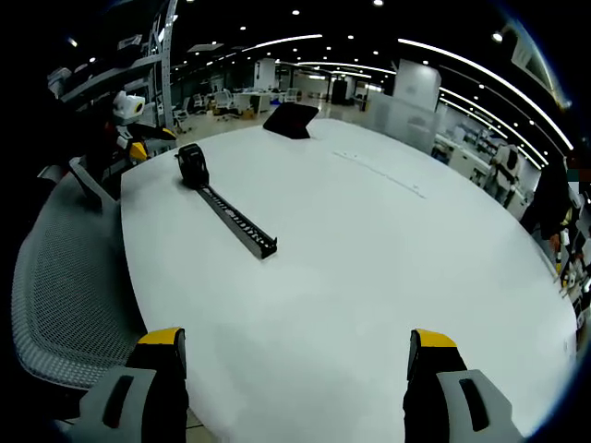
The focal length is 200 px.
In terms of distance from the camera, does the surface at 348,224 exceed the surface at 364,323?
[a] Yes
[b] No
[a]
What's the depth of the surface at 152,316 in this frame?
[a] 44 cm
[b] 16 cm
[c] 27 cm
[b]
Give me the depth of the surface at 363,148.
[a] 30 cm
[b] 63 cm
[b]
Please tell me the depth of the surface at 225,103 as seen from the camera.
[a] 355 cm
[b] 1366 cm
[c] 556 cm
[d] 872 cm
[a]
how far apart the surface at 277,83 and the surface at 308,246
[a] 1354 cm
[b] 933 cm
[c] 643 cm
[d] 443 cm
[c]
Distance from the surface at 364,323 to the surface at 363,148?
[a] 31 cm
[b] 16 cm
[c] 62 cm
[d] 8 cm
[c]
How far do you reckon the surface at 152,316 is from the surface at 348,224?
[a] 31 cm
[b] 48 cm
[a]
